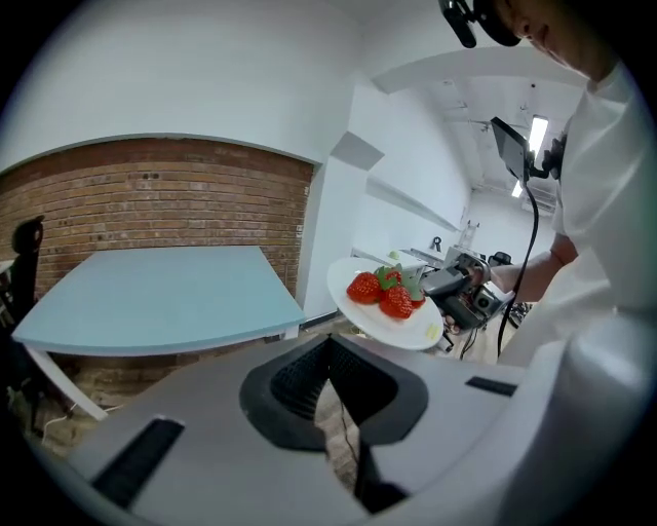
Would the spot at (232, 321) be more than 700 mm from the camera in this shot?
Nope
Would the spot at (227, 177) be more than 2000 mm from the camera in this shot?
Nope
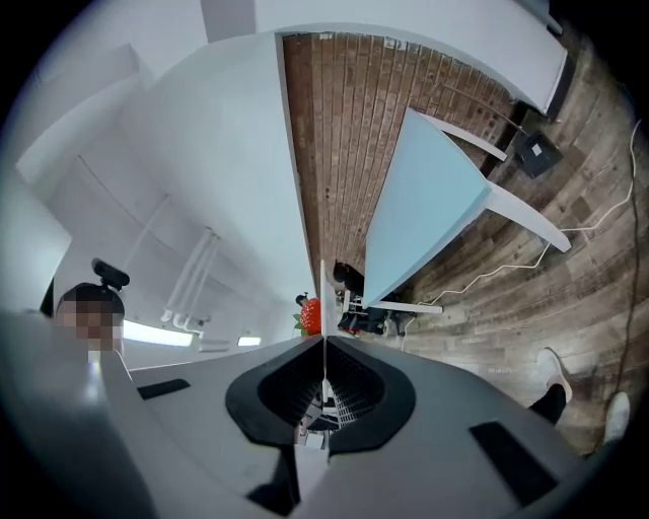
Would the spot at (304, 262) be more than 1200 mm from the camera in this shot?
Yep
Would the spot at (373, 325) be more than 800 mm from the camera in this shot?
Yep
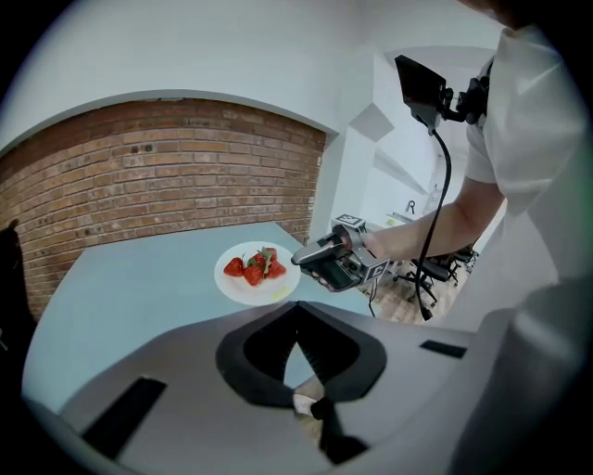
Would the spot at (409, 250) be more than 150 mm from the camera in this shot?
Yep
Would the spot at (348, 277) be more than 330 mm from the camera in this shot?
Nope
